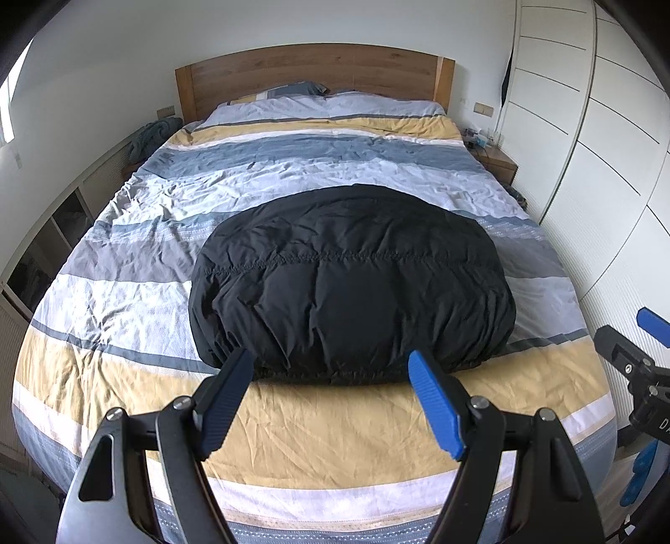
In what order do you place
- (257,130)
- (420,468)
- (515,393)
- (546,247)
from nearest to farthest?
1. (420,468)
2. (515,393)
3. (546,247)
4. (257,130)

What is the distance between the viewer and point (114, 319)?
42.9 centimetres

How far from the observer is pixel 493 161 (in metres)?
1.323

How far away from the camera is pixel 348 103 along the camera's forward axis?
119.0cm

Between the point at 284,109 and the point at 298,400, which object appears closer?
the point at 298,400

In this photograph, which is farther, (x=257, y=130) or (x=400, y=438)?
(x=257, y=130)

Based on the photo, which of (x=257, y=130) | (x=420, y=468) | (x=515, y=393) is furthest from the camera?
(x=257, y=130)

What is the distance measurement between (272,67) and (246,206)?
1.261 m

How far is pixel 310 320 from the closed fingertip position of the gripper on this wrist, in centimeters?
19.4

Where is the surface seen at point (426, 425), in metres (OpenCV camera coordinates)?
(0.145, 0.222, 0.334)

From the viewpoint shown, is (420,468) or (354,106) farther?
(354,106)

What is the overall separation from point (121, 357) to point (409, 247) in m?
0.586

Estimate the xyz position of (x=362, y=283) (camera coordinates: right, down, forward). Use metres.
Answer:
(0.040, 0.002, 0.341)

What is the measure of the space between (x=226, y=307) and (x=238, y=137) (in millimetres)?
1139

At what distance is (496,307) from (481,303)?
30mm

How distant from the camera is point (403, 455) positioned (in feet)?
1.010

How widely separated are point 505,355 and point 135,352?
28.70 inches

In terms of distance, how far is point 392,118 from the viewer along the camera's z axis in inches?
46.21

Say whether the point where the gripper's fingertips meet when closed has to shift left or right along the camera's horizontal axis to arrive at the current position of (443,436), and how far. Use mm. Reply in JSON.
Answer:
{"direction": "right", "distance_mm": 38}

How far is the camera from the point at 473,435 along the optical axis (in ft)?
0.197

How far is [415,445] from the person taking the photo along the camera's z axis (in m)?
0.315

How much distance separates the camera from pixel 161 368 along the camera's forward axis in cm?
37.5

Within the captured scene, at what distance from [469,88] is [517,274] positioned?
1.635m

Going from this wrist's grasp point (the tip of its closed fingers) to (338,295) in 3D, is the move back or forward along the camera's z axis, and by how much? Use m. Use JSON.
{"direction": "forward", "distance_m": 0.202}

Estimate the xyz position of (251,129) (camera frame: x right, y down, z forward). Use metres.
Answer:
(-0.434, -0.811, 1.154)

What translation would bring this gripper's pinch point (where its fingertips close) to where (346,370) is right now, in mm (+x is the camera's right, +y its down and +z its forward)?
(18, 84, 199)

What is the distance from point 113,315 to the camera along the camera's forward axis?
0.435 m
